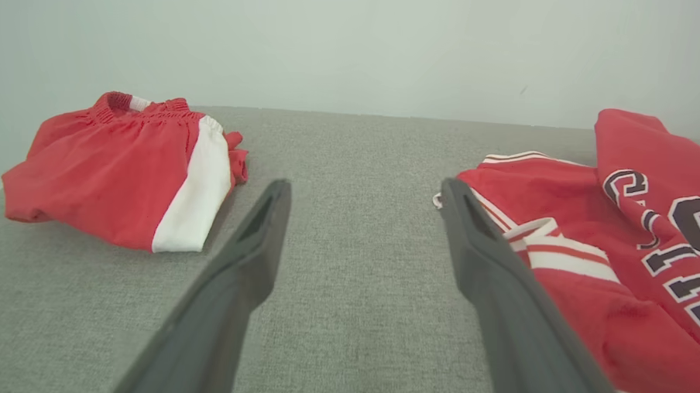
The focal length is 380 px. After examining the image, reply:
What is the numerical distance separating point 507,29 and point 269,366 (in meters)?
0.588

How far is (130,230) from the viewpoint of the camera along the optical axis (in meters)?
0.238

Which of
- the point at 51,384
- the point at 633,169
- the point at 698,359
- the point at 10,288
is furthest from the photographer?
the point at 633,169

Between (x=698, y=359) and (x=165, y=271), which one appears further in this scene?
(x=165, y=271)

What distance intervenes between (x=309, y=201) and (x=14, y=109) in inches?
28.00

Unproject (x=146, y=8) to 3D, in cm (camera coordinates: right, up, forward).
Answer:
(-31.9, 29.6, 57.8)

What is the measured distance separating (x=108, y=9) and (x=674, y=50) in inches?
36.06

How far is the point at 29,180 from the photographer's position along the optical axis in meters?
0.252

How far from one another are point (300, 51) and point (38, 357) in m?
0.521

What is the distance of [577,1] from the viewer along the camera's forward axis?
0.543m

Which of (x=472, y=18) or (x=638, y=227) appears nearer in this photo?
(x=638, y=227)

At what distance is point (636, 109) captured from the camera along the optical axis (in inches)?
24.54

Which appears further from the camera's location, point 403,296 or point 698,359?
point 403,296

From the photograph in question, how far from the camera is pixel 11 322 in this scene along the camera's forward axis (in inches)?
8.55

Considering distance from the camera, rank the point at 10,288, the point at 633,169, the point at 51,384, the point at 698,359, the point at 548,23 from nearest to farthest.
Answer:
1. the point at 698,359
2. the point at 51,384
3. the point at 10,288
4. the point at 633,169
5. the point at 548,23

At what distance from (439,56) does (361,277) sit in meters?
0.472

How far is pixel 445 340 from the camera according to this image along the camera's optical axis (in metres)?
0.210

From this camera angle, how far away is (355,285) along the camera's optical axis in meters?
0.237

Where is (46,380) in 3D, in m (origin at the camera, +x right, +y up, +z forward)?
(-0.153, -0.093, 0.191)

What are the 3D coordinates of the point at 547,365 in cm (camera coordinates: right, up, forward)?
(3.1, -2.7, 5.8)

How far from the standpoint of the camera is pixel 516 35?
1.883ft

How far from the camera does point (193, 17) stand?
58.2 cm

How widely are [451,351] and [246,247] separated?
16.1 centimetres
